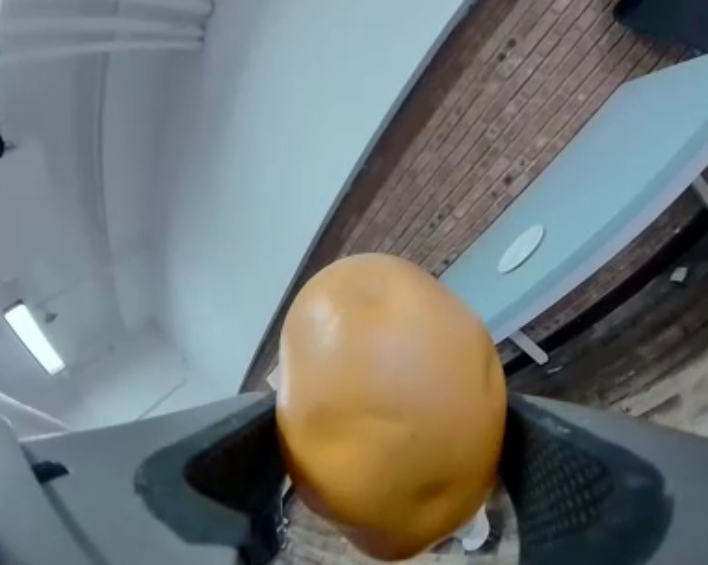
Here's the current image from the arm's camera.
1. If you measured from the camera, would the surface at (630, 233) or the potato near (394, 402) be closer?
potato near (394, 402)
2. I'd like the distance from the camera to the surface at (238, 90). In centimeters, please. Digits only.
133.3
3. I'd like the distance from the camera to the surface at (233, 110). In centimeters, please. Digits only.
141.3
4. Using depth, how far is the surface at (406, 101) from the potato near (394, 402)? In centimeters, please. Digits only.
136.0
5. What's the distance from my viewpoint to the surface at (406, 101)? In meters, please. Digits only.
1.103
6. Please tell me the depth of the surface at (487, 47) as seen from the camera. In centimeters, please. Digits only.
83.3
